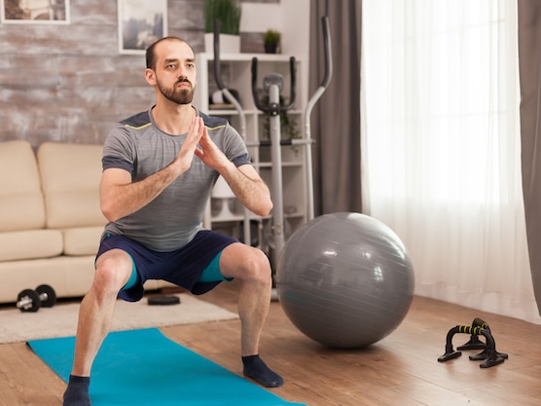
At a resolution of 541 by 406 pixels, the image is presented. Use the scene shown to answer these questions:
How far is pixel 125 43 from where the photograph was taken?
610 centimetres

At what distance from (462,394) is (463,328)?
1.82ft

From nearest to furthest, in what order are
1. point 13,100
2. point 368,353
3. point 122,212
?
point 122,212 → point 368,353 → point 13,100

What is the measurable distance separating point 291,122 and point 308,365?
305 centimetres

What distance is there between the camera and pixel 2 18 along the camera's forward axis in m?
5.82

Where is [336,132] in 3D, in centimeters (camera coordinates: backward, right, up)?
(-564, 42, 45)

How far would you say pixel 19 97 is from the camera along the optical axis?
232 inches

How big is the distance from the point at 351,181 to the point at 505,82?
1509mm

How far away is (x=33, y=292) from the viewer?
15.7 ft

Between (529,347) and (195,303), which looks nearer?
(529,347)

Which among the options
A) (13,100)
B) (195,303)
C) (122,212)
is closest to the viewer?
(122,212)

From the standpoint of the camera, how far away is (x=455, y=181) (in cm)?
467

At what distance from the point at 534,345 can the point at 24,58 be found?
386 cm

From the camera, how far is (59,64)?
19.6 feet

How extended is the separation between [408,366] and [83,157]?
3.06 meters

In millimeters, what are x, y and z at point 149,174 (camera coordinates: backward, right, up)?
(-3133, -433, 101)

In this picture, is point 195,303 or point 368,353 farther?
point 195,303

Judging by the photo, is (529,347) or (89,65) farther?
(89,65)

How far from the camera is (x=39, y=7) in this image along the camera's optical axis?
19.4ft

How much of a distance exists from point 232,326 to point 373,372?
3.69 ft

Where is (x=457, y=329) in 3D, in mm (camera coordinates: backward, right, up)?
(-3537, 759, -513)

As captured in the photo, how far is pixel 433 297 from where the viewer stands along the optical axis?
4.96 meters

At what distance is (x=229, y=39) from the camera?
6.15m
